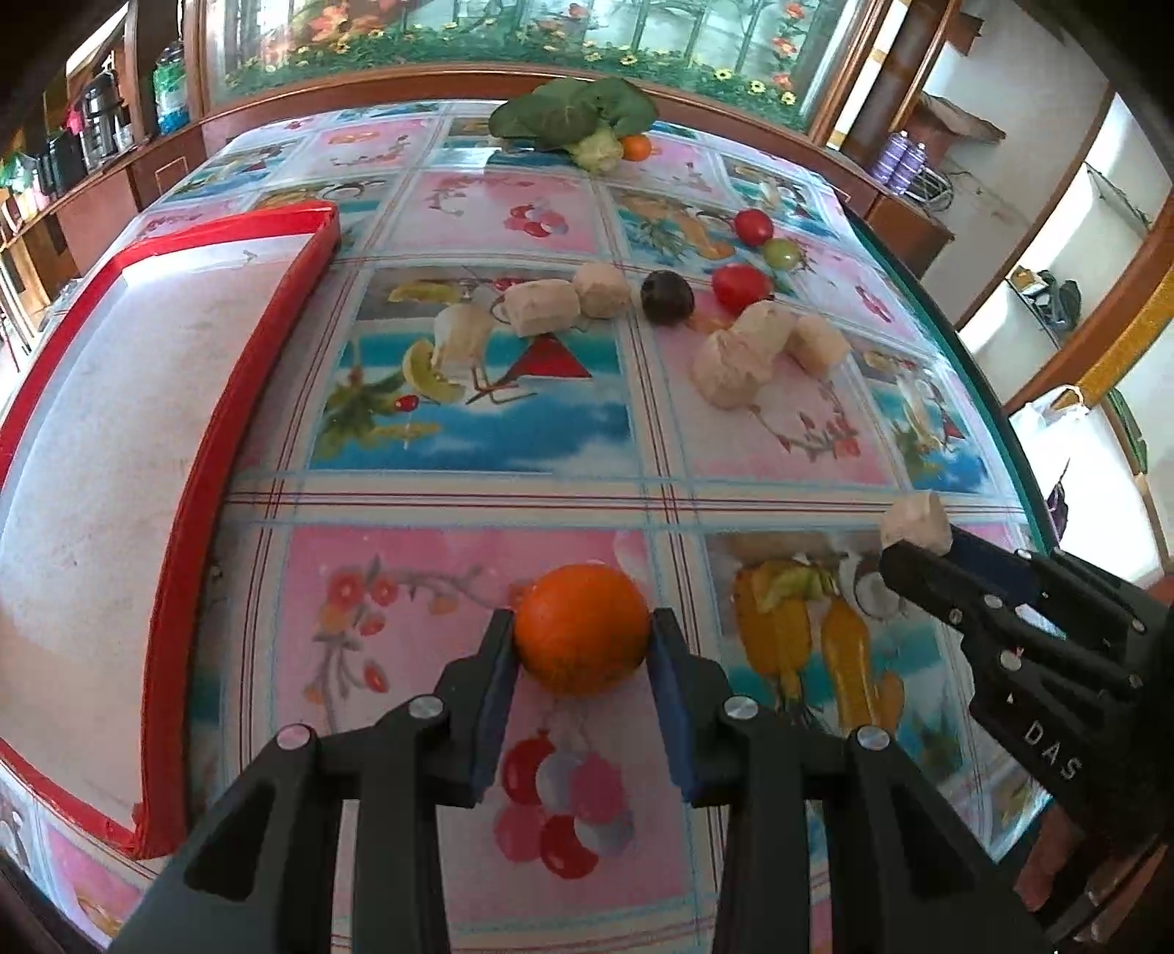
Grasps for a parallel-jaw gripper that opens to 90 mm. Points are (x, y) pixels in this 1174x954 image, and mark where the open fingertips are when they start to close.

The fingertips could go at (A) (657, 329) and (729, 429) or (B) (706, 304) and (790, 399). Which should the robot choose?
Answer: B

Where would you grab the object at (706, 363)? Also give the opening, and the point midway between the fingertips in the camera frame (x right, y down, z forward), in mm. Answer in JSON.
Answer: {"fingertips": [[718, 308], [787, 391]], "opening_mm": 61, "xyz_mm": [86, -80, 206]}

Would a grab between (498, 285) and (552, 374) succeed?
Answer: Yes

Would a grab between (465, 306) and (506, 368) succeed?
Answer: No

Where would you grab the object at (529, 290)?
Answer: [[475, 308], [605, 335]]

